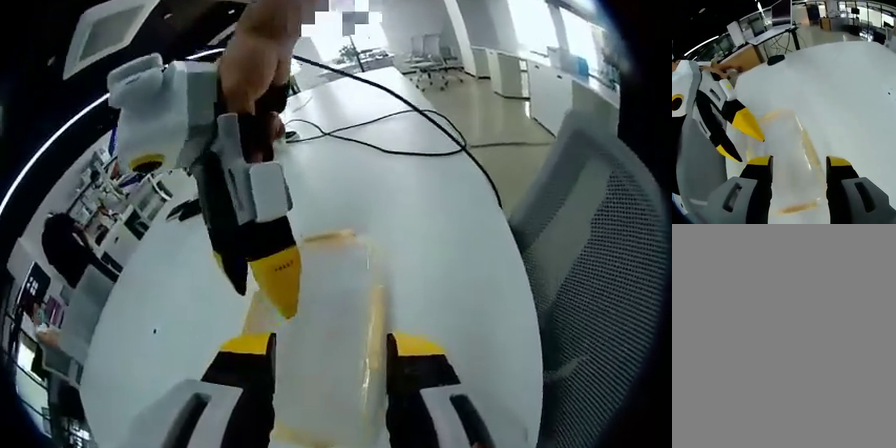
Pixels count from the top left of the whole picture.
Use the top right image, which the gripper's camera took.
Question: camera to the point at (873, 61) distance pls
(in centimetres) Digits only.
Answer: 27.7

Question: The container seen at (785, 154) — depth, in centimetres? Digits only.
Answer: 20.9

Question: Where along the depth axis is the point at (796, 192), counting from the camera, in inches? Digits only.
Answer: 6.0

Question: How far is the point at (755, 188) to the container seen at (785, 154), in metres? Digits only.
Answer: 0.169

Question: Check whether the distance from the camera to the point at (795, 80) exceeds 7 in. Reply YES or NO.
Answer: YES

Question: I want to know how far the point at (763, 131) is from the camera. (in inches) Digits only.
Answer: 10.4

